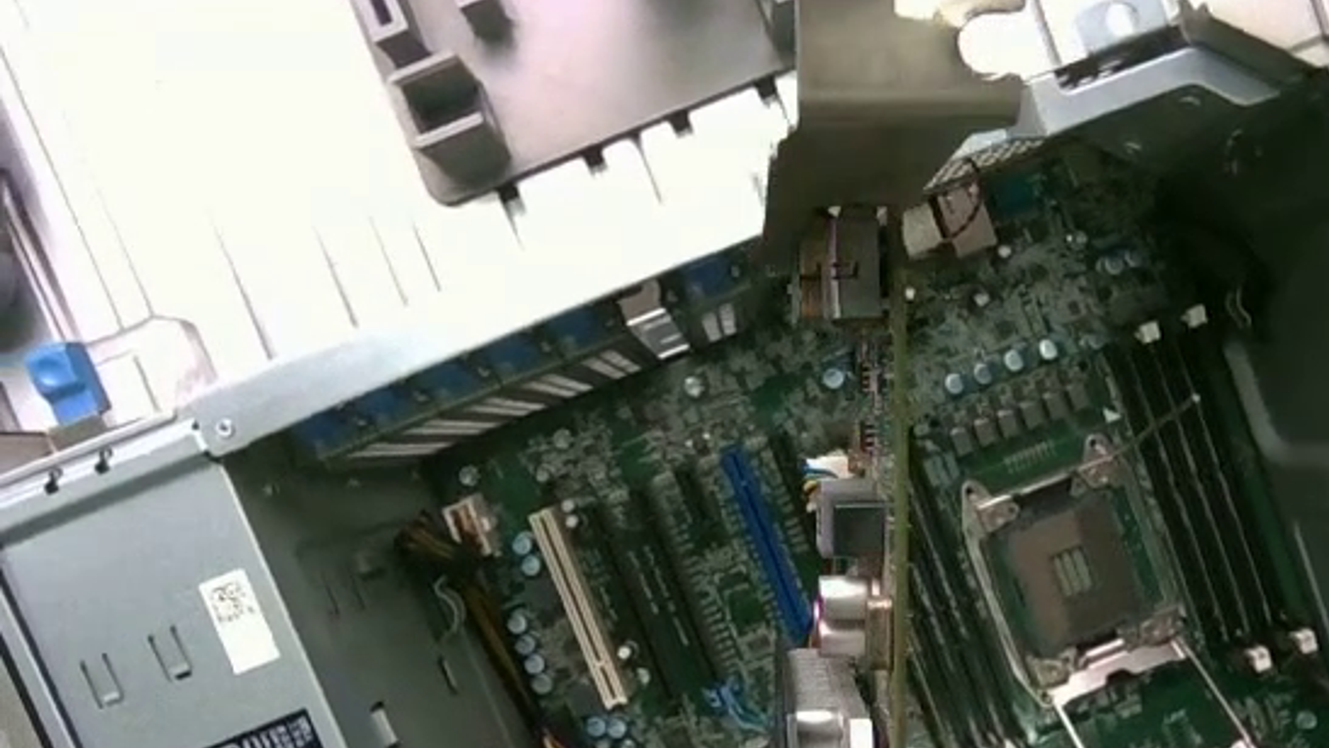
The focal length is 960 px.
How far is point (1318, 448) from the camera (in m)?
0.365
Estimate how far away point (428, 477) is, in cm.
39.6
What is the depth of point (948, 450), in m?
0.402
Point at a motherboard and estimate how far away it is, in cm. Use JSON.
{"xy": [1104, 584], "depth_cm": 40.5}
